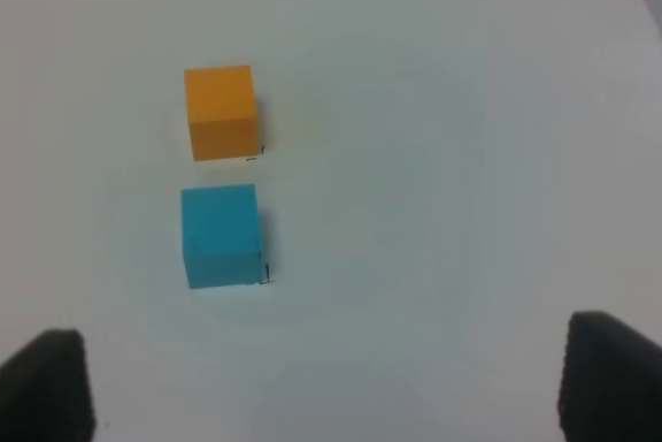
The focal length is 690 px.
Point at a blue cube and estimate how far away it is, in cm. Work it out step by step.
Pixel: (221, 228)
Edges: (217, 188), (225, 284)
Apparent size = √((225 − 217)² + (284 − 188)²) = 96 px
Real size ≈ 5.2 cm
Depth = focal length × real size ÷ apparent size = 690 × 5.2 ÷ 96 = 37.4 cm
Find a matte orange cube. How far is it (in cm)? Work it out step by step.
Pixel: (221, 98)
Edges: (218, 68), (226, 157)
Apparent size = √((226 − 218)² + (157 − 68)²) = 89 px
Real size ≈ 5.4 cm
Depth = focal length × real size ÷ apparent size = 690 × 5.4 ÷ 89 = 41.9 cm
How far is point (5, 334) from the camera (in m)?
0.361
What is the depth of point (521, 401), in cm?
34.8
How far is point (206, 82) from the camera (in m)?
0.408
